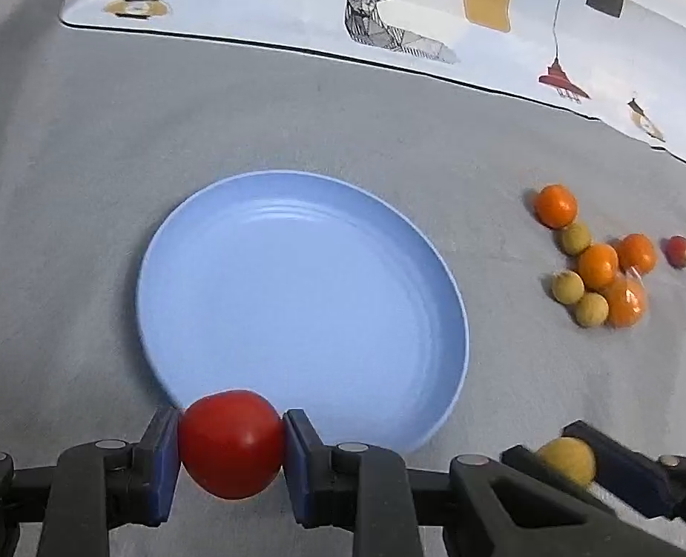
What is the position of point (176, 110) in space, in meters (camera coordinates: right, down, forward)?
(-0.124, -0.130, 0.396)

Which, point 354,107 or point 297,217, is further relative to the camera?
point 354,107

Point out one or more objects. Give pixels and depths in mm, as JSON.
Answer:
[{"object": "smooth red tomato", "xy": [229, 444], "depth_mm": 126}]

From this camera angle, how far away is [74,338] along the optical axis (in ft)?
0.906

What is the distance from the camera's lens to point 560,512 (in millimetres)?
81

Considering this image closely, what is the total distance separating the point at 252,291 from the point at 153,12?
0.317 m

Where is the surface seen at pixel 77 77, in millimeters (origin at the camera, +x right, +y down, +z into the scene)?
(-207, -165, 384)

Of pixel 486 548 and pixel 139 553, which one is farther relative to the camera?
pixel 139 553

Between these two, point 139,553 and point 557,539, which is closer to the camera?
point 557,539

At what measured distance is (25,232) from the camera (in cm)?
30.0

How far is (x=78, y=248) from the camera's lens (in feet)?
1.007

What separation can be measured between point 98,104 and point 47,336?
0.200 meters

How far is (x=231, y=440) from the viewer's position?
126mm

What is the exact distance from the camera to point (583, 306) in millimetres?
402

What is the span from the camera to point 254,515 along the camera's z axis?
25.9 cm

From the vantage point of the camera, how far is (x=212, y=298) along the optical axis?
0.312 meters

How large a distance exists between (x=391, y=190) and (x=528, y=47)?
0.345 metres

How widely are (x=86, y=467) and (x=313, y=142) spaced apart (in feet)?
1.194
